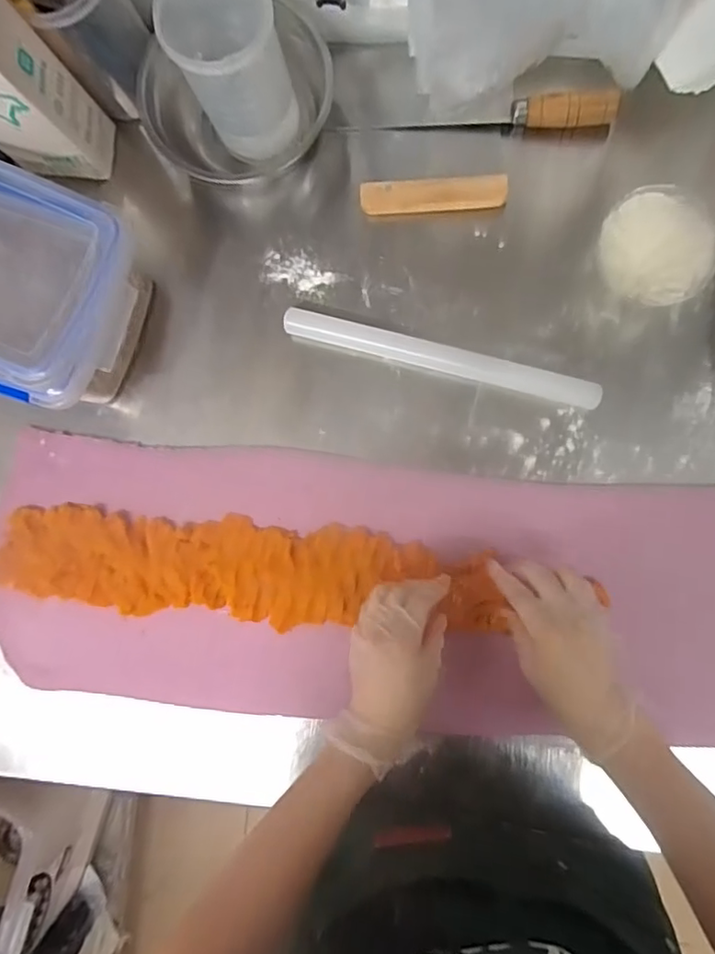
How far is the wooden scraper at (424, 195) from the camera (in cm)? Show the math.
Edge pixels: (359, 200), (508, 191)
True span ≈ 15.2 cm
Span in the image = sqrt((508 - 359)^2 + (200 - 191)^2) = 149 px
Focal length ≈ 560 px
Depth = focal length * true span / span in the image = 560 * 15.2 / 149 = 57.1 cm
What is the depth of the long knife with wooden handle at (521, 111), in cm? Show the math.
Edge pixels: (330, 128), (617, 117)
True span ≈ 30.0 cm
Span in the image = sqrt((617 - 330)^2 + (128 - 117)^2) = 287 px
Depth = focal length * true span / span in the image = 560 * 30.0 / 287 = 58.5 cm
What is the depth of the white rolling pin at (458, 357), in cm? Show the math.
Edge pixels: (283, 320), (600, 399)
True span ≈ 33.5 cm
Span in the image = sqrt((600 - 283)^2 + (399 - 320)^2) = 327 px
Depth = focal length * true span / span in the image = 560 * 33.5 / 327 = 57.4 cm
